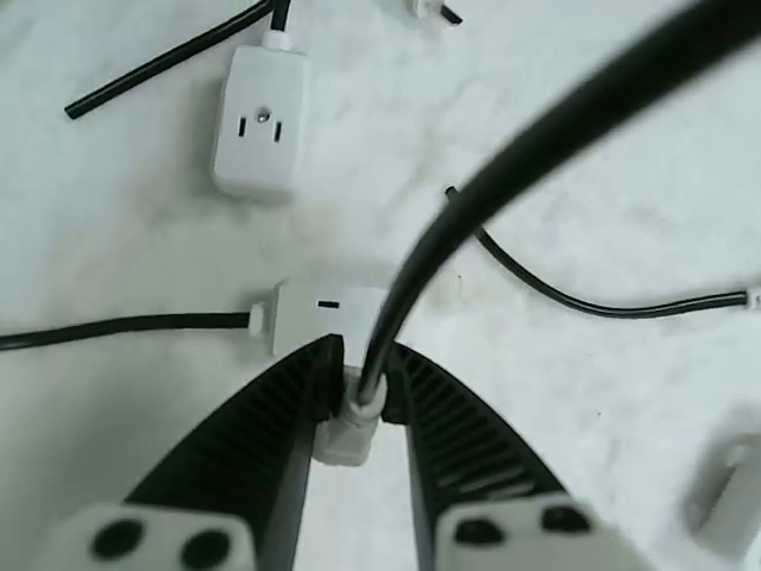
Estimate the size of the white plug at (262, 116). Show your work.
Physical span ≈ 6.0 cm
Edge pixels: (250, 197), (275, 31)
Apparent span = √((275 − 250)² + (197 − 31)²) = 168 px
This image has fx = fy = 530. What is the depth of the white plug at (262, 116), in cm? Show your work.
Depth = focal length × physical span ÷ apparent span = 530 × 6.0 ÷ 168 = 18.9 cm
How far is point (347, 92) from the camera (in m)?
0.21
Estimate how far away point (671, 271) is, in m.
0.20
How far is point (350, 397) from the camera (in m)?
0.13
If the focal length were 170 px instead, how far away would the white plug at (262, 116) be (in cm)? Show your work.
Depth = focal length × physical span ÷ apparent span = 170 × 6.0 ÷ 168 = 6.1 cm
